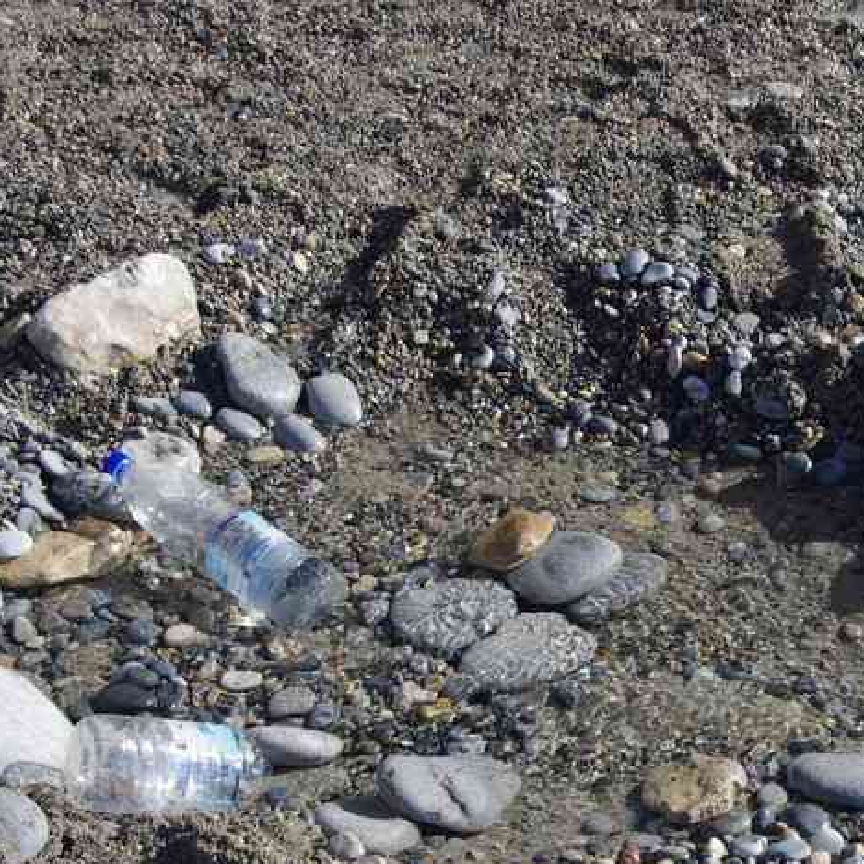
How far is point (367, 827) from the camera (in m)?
2.244
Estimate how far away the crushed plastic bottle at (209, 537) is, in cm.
260.0
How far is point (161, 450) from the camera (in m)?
2.568
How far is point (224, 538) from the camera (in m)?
2.557
